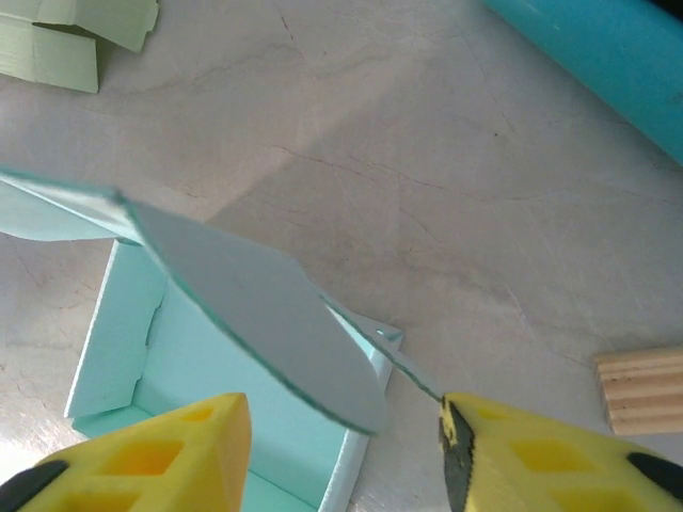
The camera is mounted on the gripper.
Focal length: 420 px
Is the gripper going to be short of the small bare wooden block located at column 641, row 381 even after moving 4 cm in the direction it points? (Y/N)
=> Y
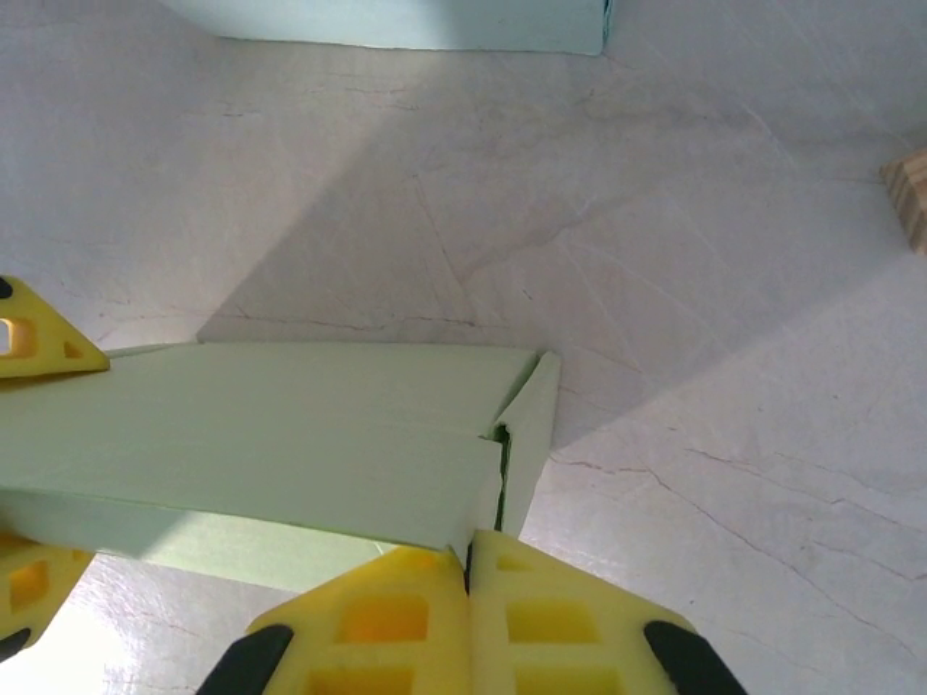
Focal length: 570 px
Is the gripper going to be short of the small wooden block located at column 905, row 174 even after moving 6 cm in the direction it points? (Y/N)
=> Y
